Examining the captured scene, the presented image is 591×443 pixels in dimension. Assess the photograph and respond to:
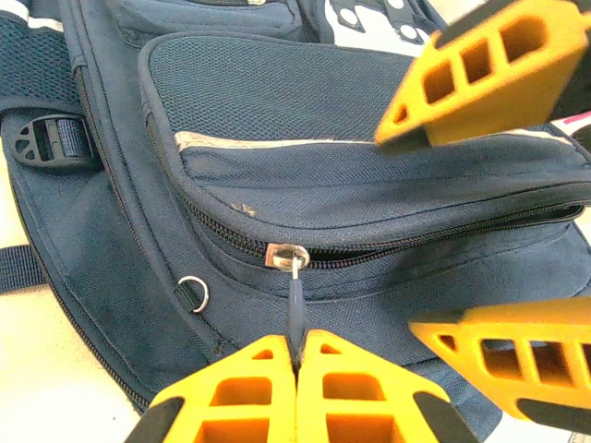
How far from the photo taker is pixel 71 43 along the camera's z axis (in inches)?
7.24

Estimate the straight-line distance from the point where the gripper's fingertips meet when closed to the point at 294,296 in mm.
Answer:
14

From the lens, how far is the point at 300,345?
0.270ft

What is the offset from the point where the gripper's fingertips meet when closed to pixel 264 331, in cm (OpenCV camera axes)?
(-1.0, 0.3, 2.6)

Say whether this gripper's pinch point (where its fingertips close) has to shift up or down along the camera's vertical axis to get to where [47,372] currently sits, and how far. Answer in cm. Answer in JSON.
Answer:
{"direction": "down", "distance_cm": 4.4}

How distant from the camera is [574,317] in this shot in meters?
0.091

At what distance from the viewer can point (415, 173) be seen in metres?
0.138

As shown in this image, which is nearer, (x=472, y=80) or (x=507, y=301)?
(x=472, y=80)

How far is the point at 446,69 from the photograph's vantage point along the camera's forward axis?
0.349 ft

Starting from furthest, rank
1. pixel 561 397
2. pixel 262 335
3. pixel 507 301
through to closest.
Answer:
pixel 507 301 → pixel 262 335 → pixel 561 397

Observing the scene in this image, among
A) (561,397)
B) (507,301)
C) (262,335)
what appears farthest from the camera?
(507,301)

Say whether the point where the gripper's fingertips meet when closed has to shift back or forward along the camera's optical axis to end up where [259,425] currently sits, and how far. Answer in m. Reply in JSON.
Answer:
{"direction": "back", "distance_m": 0.036}

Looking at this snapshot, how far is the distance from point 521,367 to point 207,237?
99mm

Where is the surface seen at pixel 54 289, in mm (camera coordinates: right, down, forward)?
(-105, 31, 159)

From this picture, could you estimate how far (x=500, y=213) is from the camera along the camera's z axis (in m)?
0.138

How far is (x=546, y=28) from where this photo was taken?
8.6 centimetres

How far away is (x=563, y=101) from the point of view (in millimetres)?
111

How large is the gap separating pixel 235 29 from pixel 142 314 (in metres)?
0.166

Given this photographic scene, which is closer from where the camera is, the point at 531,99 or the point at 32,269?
the point at 531,99

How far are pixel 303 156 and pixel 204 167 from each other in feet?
0.112

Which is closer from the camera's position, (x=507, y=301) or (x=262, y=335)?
(x=262, y=335)

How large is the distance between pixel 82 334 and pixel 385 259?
0.134 m

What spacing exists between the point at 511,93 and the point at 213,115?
97 millimetres

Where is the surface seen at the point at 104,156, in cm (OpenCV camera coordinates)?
(-8.4, -2.8, 16.0)

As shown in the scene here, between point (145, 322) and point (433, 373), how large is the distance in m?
0.126

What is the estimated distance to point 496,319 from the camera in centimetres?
10.0

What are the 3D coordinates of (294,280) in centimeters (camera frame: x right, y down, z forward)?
(0.1, 1.7, 9.8)
